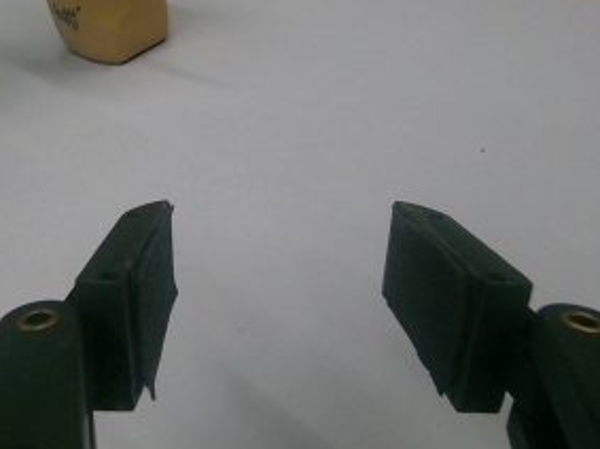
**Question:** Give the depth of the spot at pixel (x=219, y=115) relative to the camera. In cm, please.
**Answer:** 25.0 cm

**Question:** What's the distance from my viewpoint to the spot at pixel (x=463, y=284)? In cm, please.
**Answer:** 8.0 cm

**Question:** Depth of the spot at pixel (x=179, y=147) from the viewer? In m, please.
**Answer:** 0.232 m

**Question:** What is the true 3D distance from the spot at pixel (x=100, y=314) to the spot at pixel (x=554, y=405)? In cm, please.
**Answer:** 6.7 cm

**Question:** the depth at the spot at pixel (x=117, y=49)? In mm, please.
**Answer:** 288 mm

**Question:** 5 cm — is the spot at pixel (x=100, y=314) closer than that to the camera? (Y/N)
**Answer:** N

